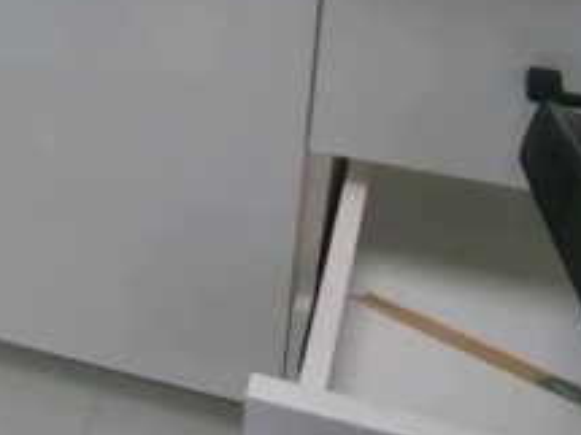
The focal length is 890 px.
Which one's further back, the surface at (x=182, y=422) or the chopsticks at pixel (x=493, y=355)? the surface at (x=182, y=422)
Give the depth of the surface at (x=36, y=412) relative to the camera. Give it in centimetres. 108.0 cm
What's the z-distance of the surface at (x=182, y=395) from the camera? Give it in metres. 1.111 m
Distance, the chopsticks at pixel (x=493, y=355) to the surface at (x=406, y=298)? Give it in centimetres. 8.5 cm
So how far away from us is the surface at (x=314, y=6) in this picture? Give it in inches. 22.8 in
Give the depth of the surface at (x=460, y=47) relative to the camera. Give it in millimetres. 587 mm
